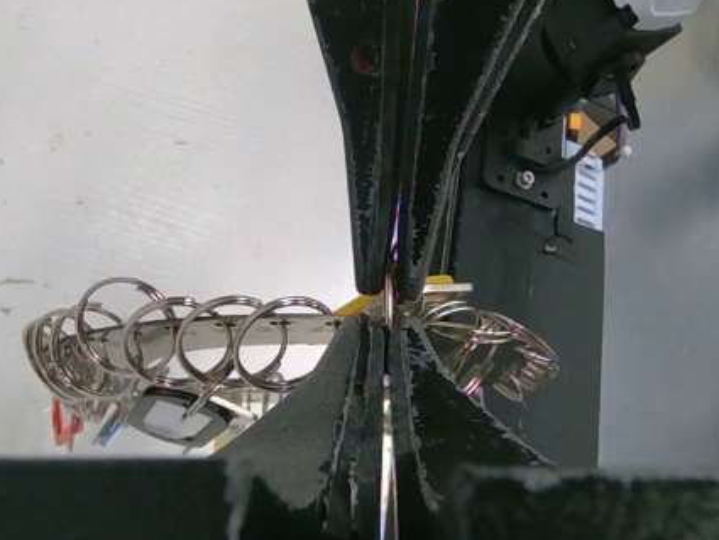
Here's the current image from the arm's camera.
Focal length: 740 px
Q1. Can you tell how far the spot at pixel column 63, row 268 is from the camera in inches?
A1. 16.4

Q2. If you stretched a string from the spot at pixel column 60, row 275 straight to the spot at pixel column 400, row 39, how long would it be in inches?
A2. 13.7

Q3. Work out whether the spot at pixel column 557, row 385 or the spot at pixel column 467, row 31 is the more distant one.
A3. spot at pixel column 557, row 385

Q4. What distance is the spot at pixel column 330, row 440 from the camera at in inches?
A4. 3.3

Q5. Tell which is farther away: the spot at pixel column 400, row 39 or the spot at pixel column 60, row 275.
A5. spot at pixel column 60, row 275

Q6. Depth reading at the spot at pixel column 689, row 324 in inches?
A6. 23.2

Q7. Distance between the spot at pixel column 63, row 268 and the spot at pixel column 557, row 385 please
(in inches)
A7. 13.1

